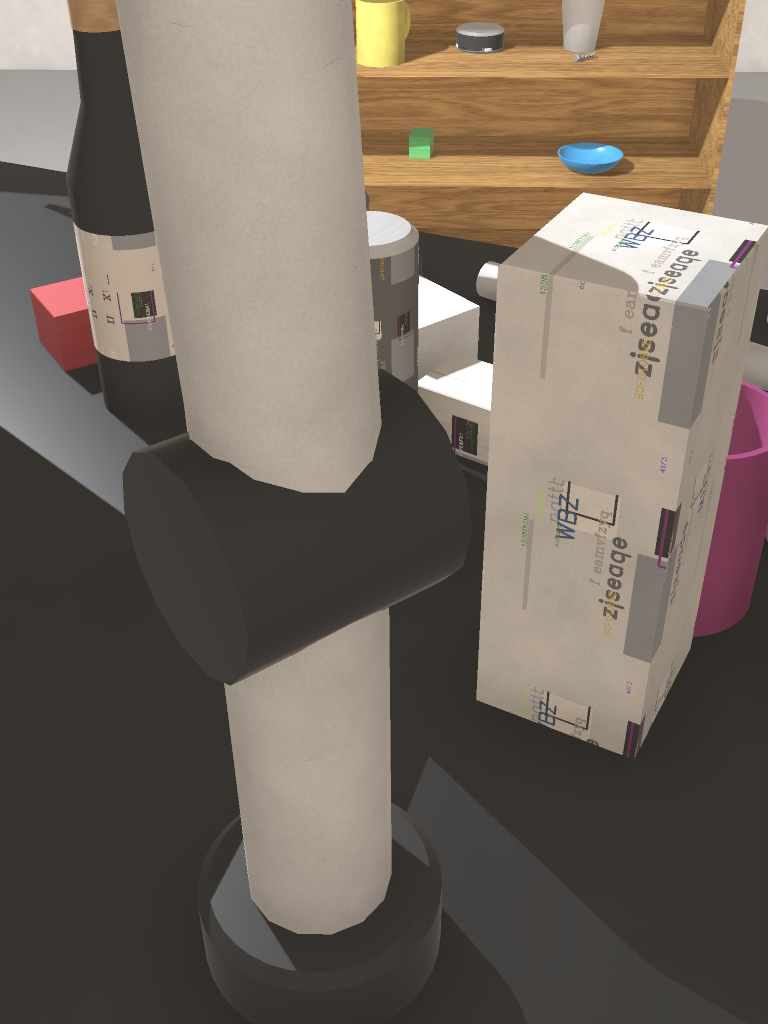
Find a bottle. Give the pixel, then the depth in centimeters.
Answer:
(118, 228), 61.6 centimeters

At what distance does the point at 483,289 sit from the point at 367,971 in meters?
0.537

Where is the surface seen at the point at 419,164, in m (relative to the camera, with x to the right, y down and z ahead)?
(0.065, -0.638, 2.141)

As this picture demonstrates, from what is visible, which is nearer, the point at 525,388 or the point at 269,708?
the point at 269,708

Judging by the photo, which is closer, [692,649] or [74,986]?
[74,986]

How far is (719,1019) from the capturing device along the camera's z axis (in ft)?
1.242

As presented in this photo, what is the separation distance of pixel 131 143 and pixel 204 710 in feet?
0.980

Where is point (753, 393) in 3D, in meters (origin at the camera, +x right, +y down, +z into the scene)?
(0.164, -0.053, 0.519)

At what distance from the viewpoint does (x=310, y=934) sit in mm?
366

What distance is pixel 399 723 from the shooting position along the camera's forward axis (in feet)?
1.597

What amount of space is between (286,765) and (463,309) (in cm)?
40.7

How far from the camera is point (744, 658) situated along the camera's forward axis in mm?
517

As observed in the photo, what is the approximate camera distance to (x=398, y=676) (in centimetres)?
51.0

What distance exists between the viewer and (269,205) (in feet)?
0.769

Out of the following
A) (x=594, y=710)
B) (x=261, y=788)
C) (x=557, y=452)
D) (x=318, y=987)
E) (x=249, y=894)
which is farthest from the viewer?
(x=594, y=710)

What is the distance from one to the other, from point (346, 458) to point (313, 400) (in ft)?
0.061

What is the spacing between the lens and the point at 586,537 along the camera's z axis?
42.1cm

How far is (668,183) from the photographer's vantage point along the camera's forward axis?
6.724ft
